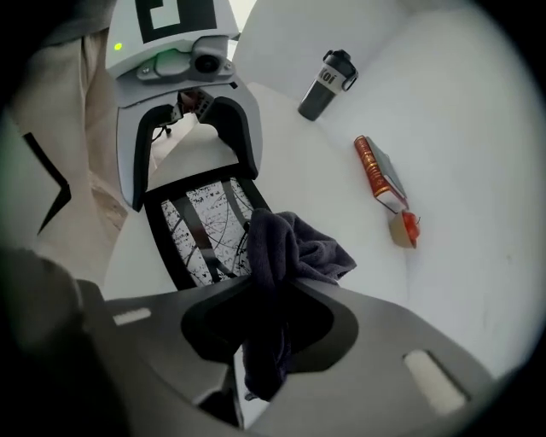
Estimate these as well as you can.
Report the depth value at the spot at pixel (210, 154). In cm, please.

approx. 15.8 cm

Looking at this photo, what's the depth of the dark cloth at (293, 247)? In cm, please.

approx. 11.5 cm

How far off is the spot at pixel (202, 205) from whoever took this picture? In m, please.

approx. 0.125 m

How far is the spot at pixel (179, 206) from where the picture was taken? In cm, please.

approx. 11.4 cm

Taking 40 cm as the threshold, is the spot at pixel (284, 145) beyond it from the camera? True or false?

false

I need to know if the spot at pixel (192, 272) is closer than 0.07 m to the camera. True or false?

false

